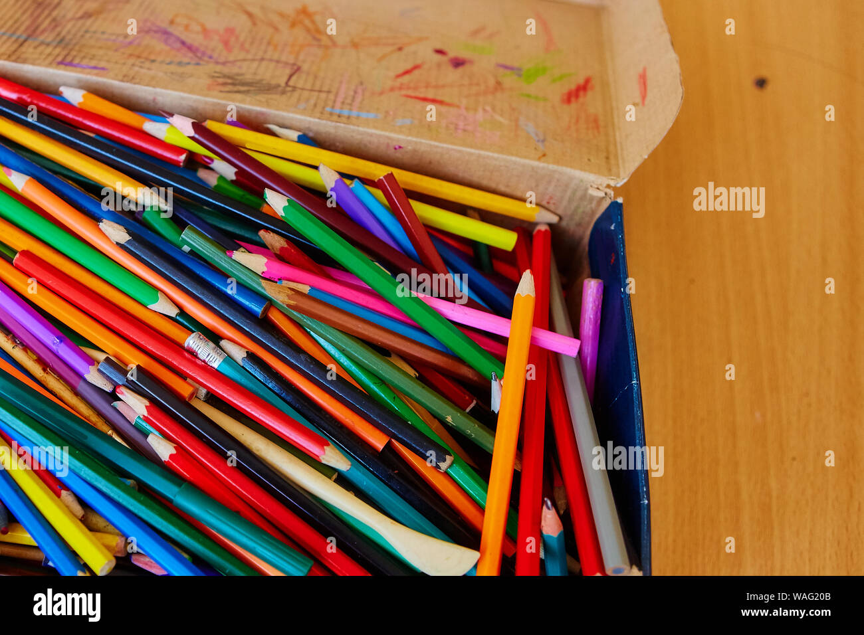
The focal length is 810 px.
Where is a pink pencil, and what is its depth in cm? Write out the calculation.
Location: (344, 293)
Opposite edges: (230, 252), (504, 347)
Span in the image = sqrt((504 - 230)^2 + (347 - 252)^2) = 290 px
Actual span ≈ 11.3 cm
Distance = focal length * actual span / span in the image = 810 * 11.3 / 290 = 31.6 cm
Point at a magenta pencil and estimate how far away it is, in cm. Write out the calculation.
Location: (466, 316)
Opposite edges: (285, 277), (578, 347)
Span in the image = sqrt((578 - 285)^2 + (347 - 277)^2) = 301 px
Actual span ≈ 11.7 cm
Distance = focal length * actual span / span in the image = 810 * 11.7 / 301 = 31.5 cm
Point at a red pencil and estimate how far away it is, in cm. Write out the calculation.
Location: (534, 414)
Opposite edges: (529, 574), (541, 224)
Span in the image = sqrt((541 - 529)^2 + (574 - 224)^2) = 350 px
Actual span ≈ 13.1 cm
Distance = focal length * actual span / span in the image = 810 * 13.1 / 350 = 30.3 cm
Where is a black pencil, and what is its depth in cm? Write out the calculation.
Location: (288, 352)
Opposite edges: (112, 232), (449, 463)
Span in the image = sqrt((449 - 112)^2 + (463 - 232)^2) = 409 px
Actual span ≈ 15.7 cm
Distance = focal length * actual span / span in the image = 810 * 15.7 / 409 = 31.1 cm
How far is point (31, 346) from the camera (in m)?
0.313
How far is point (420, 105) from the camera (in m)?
0.357
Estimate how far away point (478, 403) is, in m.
0.320
